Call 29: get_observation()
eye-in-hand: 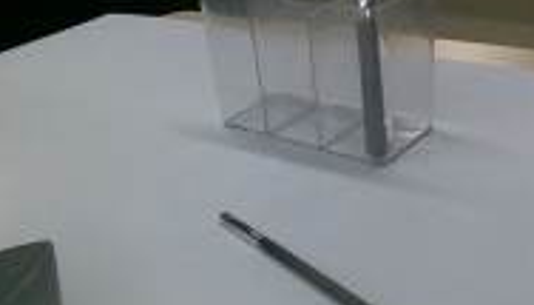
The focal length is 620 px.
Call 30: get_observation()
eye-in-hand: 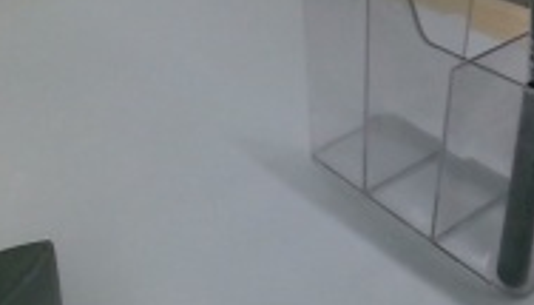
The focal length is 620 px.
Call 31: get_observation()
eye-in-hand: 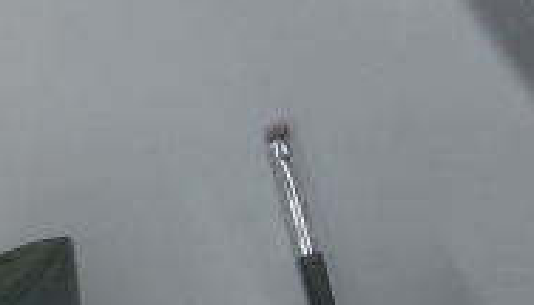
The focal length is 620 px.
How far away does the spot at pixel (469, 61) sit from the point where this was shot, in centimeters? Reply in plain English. The camera is 16.5 centimetres from the spot at pixel (469, 61).
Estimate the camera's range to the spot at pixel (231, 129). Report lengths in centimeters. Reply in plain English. 16.3 centimetres.
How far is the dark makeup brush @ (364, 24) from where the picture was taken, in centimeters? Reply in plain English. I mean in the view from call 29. The camera is 30.1 centimetres from the dark makeup brush @ (364, 24).
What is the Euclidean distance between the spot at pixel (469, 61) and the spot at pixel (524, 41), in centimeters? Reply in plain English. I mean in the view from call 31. ~1.6 centimetres
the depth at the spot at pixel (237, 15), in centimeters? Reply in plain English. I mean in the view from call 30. That's 45.1 centimetres.
